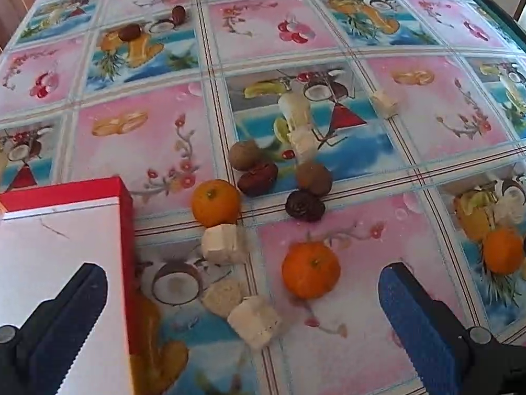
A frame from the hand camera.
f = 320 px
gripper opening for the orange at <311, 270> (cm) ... 3.4
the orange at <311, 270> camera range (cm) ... 17.0
